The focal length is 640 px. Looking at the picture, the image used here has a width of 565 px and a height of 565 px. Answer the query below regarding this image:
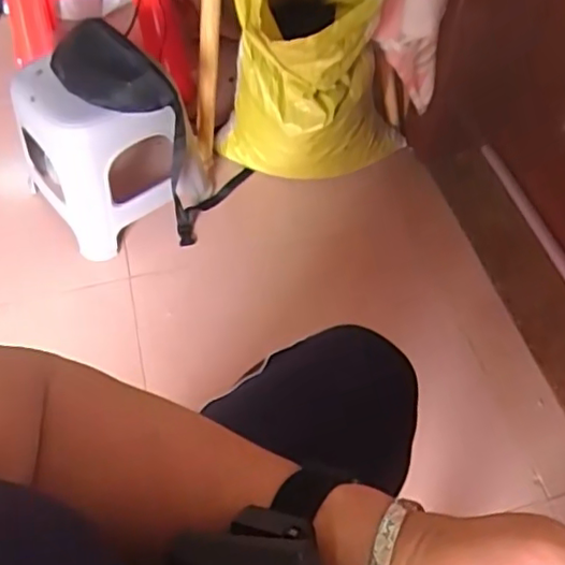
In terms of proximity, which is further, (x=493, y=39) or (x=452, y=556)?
(x=493, y=39)

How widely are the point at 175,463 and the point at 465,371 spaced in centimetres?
95.4

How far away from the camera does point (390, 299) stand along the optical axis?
4.010ft

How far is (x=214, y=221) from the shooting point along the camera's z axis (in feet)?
4.611

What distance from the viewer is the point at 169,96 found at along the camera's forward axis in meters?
1.092

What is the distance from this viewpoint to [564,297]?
1.276 meters

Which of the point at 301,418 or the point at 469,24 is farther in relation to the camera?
the point at 469,24

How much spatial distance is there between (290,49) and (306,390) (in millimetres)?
661

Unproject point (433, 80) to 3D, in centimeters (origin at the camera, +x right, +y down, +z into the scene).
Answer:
(30.7, -41.2, 128.1)

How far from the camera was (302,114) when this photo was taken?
1.236 metres

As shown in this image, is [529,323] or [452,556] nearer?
[452,556]

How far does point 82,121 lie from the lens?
1.116m

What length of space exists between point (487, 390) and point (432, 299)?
191mm

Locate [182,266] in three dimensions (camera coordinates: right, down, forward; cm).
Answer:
(-21.3, -3.3, 135.7)

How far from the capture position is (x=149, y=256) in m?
1.347

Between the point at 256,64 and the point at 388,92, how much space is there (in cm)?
37.3

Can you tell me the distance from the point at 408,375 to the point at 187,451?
1.039 ft

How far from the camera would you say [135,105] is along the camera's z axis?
1.112 m

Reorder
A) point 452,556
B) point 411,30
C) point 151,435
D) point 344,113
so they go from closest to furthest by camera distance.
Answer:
1. point 452,556
2. point 151,435
3. point 411,30
4. point 344,113

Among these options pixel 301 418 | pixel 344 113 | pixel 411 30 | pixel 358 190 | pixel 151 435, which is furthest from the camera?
pixel 358 190

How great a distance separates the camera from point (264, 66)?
1.174 meters

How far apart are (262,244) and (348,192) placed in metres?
0.224

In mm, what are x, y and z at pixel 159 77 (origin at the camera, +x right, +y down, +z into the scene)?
(-211, -351, 1081)
